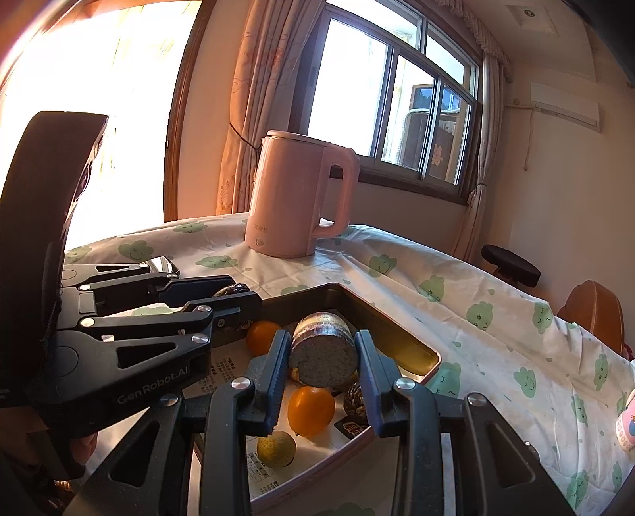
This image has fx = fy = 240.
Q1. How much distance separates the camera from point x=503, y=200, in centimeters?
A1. 184.8

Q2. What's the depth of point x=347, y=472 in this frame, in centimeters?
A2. 12.9

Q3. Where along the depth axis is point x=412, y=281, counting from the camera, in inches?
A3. 15.2

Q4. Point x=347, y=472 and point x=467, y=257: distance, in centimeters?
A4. 239.6

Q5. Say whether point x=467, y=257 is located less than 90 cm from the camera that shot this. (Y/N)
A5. N

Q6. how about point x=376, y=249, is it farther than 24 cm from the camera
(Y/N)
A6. Y

